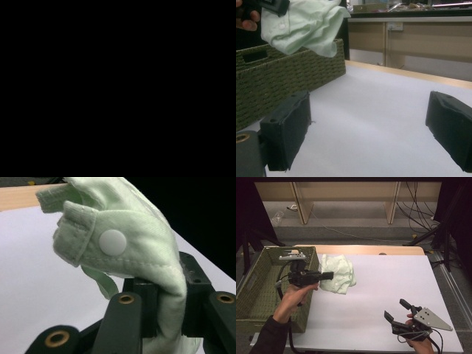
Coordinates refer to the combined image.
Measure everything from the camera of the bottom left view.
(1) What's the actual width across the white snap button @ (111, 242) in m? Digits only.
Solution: 0.011
